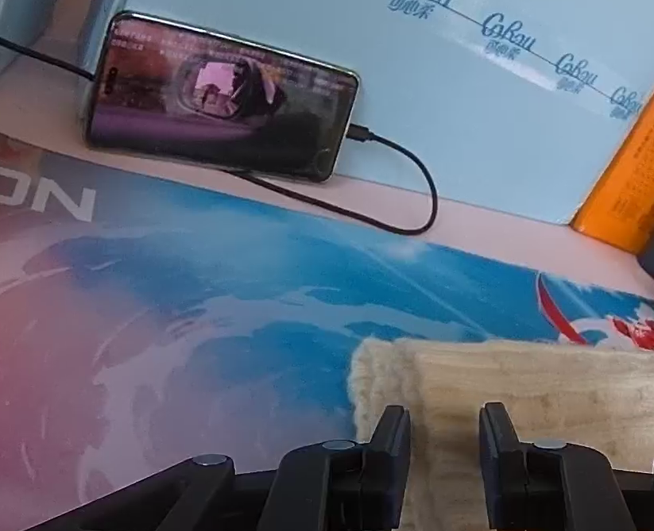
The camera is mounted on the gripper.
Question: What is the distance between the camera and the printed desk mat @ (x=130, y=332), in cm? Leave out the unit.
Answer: 20.2

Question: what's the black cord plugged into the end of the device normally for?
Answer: charging or data transfer

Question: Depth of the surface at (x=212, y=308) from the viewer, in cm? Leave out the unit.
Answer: 23.4

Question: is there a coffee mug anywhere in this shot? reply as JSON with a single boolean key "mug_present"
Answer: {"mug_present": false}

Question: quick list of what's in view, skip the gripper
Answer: phone, black cables, light blue box, printed mat, cream ribbed fabric, orange box-like item

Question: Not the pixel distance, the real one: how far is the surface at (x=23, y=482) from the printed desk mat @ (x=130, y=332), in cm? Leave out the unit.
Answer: 7.5

